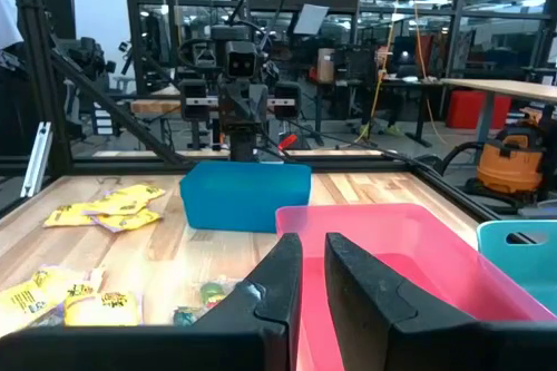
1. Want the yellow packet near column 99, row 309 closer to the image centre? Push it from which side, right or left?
left
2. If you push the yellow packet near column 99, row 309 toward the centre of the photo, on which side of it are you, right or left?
left
